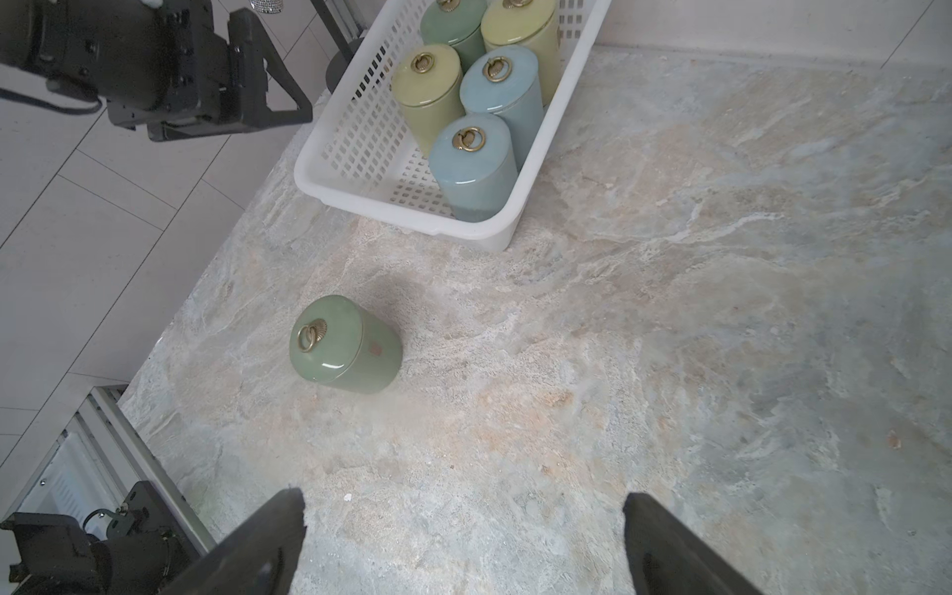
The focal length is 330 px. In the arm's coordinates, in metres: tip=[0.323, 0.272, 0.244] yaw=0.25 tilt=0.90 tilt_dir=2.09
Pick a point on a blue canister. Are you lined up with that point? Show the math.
Blue canister: at (474, 172)
Spot straight below the gripper: (545, 475)
Error right in the image ≈ -0.034 m
Error up in the image ≈ 0.241 m
Image right, in the arm's axes = (cos(yaw), sin(yaw)) = (cos(0.25), sin(0.25)) = (0.969, 0.247)
Image up, in the arm's axes = (-sin(yaw), cos(yaw)) = (-0.247, 0.969)
Move = error right * image right + error up * image up = -0.034 * (0.969, 0.247) + 0.241 * (-0.247, 0.969) = (-0.092, 0.225) m
New position = tip + move = (0.323, 0.272) + (-0.092, 0.225) = (0.231, 0.497) m
Length of the move = sqrt((-0.092)^2 + 0.225^2) = 0.243 m
Lined up (within 0.02 m)? 0.243 >= 0.02, so no
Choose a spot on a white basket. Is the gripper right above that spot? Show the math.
White basket: at (362, 166)
Spot straight below the gripper: (545, 475)
Error right in the image ≈ -0.203 m
Error up in the image ≈ 0.345 m
Image right, in the arm's axes = (cos(yaw), sin(yaw)) = (cos(0.25), sin(0.25)) = (0.969, 0.247)
Image up, in the arm's axes = (-sin(yaw), cos(yaw)) = (-0.247, 0.969)
Move = error right * image right + error up * image up = -0.203 * (0.969, 0.247) + 0.345 * (-0.247, 0.969) = (-0.282, 0.284) m
New position = tip + move = (0.323, 0.272) + (-0.282, 0.284) = (0.041, 0.556) m
Length of the move = sqrt((-0.282)^2 + 0.284^2) = 0.400 m
Lined up (within 0.02 m)? 0.400 >= 0.02, so no
